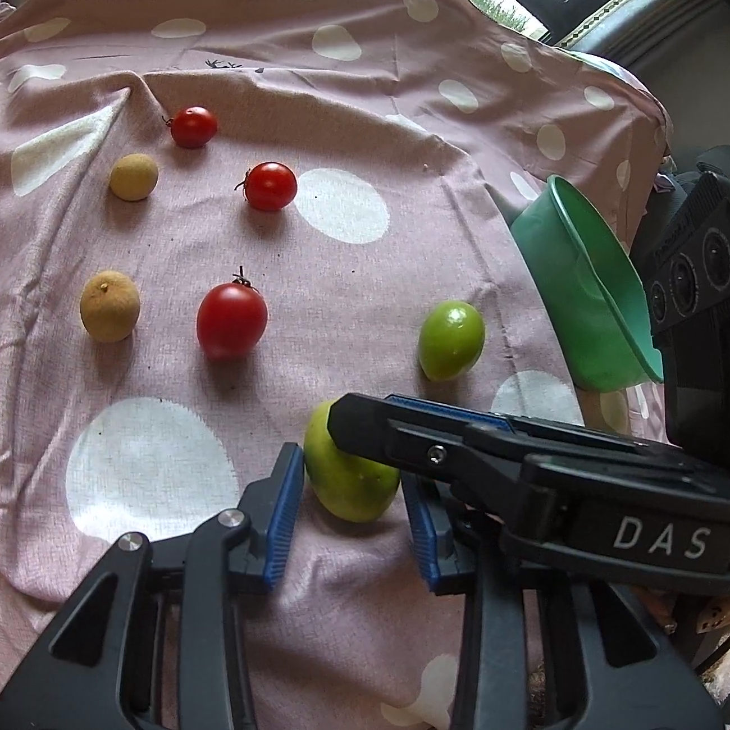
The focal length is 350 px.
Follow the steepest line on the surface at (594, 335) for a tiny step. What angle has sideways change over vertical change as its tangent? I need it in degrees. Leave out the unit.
11
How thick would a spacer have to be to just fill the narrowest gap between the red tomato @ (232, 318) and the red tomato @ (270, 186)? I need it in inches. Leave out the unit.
2.5
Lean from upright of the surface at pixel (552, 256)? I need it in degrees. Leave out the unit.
10
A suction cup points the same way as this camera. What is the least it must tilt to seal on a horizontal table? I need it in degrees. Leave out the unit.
35
